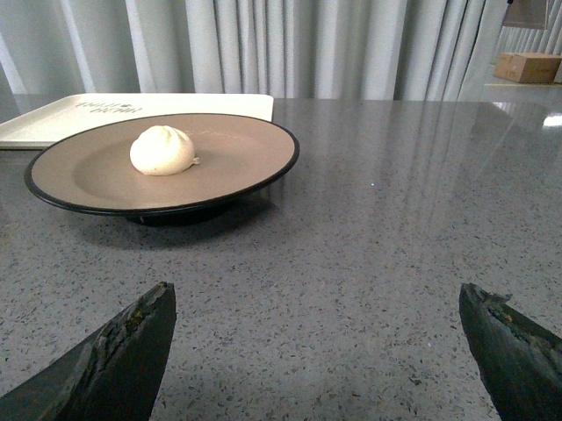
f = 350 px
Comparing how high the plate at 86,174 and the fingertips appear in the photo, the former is higher.
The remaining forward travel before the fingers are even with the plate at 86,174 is 20.4cm.
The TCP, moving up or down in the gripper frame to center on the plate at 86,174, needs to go 5.2cm down.
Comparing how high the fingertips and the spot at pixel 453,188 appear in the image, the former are lower.
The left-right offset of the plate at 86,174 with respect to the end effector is 17.9cm to the left.
